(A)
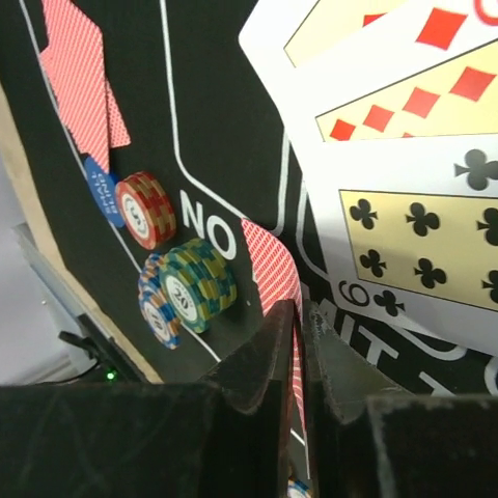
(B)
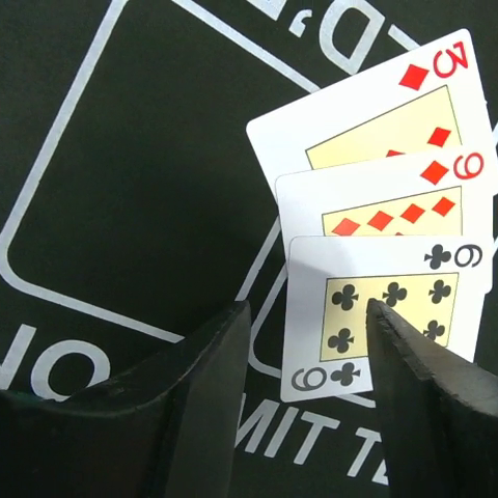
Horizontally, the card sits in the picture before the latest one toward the right.
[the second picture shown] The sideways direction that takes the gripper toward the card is right.
